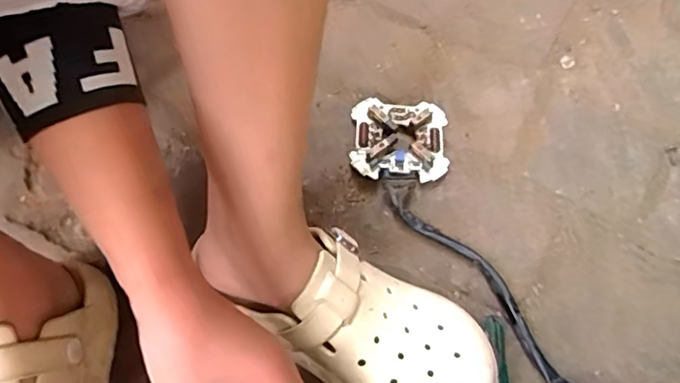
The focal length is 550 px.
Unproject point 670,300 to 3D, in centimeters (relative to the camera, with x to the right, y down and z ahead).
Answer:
(27.2, 9.1, 46.3)

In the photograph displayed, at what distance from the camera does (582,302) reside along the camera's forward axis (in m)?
0.46

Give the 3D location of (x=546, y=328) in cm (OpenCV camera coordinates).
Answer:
(16.9, 11.3, 45.3)

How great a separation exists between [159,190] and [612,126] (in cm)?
43.9

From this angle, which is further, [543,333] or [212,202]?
[543,333]

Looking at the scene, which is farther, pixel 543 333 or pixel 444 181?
pixel 444 181

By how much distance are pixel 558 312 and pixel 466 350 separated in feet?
0.39

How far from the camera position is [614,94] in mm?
558

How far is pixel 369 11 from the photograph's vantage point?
605 millimetres

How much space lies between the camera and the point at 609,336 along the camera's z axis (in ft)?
1.47

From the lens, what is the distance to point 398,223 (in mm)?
495

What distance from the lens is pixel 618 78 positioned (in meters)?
0.57

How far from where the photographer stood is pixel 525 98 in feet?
1.81

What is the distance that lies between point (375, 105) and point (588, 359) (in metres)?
0.29

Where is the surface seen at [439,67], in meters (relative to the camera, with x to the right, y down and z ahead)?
(0.100, -0.126, 0.570)

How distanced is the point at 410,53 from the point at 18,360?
1.462ft

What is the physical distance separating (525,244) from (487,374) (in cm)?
14.9

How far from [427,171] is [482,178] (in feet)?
0.17

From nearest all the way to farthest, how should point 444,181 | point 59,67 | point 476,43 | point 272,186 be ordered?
point 59,67 → point 272,186 → point 444,181 → point 476,43

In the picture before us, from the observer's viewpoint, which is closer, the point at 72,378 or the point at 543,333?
the point at 72,378

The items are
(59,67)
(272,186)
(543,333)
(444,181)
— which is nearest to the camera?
(59,67)

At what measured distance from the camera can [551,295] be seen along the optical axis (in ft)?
1.53

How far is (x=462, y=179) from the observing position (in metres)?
0.51
